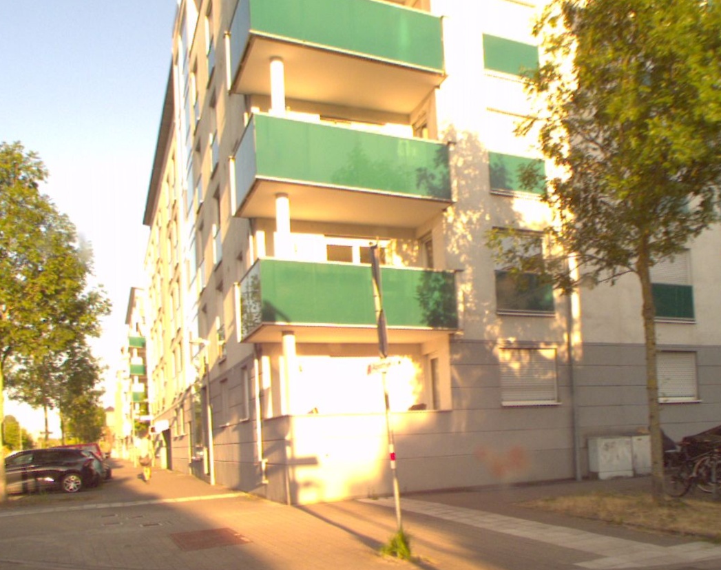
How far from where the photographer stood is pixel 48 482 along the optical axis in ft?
66.4

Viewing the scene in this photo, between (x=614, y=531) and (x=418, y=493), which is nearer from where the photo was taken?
(x=614, y=531)

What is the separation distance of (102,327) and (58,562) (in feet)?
38.1

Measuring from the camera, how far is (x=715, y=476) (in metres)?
10.9

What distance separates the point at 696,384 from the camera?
718 inches

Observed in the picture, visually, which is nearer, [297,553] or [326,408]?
[297,553]

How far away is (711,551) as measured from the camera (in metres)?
7.09

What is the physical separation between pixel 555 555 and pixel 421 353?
9311mm

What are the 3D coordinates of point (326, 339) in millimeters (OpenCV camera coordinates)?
(-795, 1218, 15013)

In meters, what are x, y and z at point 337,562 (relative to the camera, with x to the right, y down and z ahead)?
(-0.27, 3.12, 7.21)

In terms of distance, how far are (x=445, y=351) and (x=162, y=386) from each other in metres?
28.1

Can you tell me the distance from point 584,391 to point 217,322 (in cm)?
1083

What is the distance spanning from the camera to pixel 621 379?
55.8ft

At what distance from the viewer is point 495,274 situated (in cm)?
1598

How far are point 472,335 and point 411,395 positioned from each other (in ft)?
6.77

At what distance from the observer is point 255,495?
15317 mm

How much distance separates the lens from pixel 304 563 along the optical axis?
23.6 feet

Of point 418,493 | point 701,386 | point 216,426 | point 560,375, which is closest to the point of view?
point 418,493

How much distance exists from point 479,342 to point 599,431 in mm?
4049

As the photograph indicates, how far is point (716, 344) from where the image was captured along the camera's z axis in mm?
18653

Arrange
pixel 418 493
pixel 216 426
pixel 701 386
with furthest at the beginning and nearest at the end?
pixel 216 426
pixel 701 386
pixel 418 493

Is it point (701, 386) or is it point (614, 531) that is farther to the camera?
point (701, 386)

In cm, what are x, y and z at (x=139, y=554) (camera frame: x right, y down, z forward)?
(-297, 351, 835)
